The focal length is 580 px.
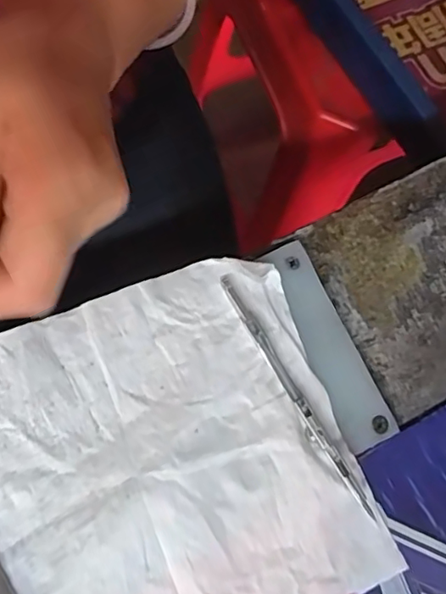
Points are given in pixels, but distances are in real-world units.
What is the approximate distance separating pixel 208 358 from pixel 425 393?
0.10 metres

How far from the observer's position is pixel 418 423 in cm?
26.7

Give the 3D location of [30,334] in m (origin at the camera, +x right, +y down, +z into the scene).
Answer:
(-0.082, 0.015, 0.248)

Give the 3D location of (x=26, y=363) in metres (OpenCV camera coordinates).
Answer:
(-0.082, 0.027, 0.245)

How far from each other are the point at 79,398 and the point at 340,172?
40.0cm

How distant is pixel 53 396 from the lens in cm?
24.5

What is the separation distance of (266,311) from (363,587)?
0.378ft

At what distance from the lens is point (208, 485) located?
24.4 cm

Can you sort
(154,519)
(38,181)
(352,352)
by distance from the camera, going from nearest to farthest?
1. (38,181)
2. (154,519)
3. (352,352)

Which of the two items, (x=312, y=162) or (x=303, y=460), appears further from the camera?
(x=312, y=162)

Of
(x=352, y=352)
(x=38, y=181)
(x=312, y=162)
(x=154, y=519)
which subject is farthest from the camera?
(x=312, y=162)

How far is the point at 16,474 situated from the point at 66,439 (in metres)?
0.02

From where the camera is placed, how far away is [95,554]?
233mm

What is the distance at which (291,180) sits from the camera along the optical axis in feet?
1.92

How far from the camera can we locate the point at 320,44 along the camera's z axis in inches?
20.06

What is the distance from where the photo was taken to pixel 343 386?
0.26 metres

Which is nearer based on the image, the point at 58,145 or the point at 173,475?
the point at 58,145

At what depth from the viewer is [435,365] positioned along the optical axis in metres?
0.27

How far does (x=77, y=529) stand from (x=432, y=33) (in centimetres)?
50.4

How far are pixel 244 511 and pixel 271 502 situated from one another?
0.038 ft

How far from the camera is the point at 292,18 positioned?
52.1cm

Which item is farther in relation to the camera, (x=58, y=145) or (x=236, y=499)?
(x=236, y=499)

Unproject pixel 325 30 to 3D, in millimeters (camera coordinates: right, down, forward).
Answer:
(91, -238, 494)
